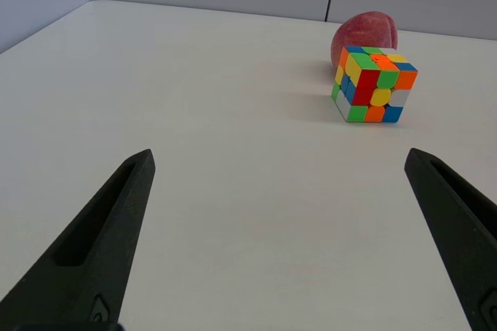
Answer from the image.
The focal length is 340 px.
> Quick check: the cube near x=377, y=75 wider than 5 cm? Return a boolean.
true
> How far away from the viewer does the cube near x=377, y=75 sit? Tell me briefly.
Looking through the camera, the cube near x=377, y=75 is about 30.3 cm away.
